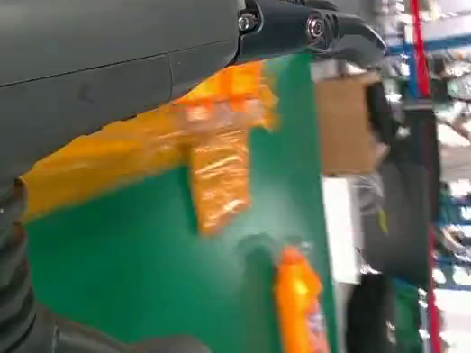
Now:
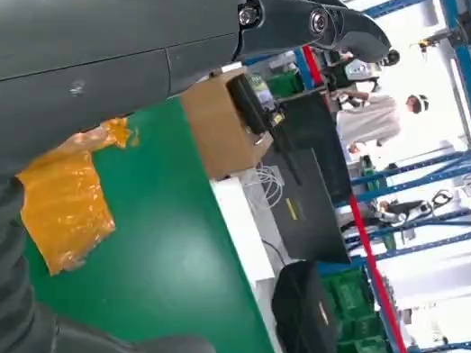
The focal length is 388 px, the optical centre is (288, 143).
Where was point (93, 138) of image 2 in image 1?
[250, 117]
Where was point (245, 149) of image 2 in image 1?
[365, 155]
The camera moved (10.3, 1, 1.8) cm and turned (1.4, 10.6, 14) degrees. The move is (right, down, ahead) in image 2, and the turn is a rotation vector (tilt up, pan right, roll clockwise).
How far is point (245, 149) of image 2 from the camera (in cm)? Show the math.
Match in image 1: (365, 155)
Lens distortion: small
With the camera's turn undone = (365, 155) rotated by (-1.4, -10.6, -14) degrees = (295, 154)
Parallax in x = 295 - 245 = 50 px
Pixels from centre = 295 - 288 = 7 px
Depth = (focal length * move right - pixels from centre * move ahead) / parallax = (388 * 10.3 - 7 * 1.8) / 50 = (3996.4 - 12.6) / 50 = 3983.8 / 50 = 79.7 cm
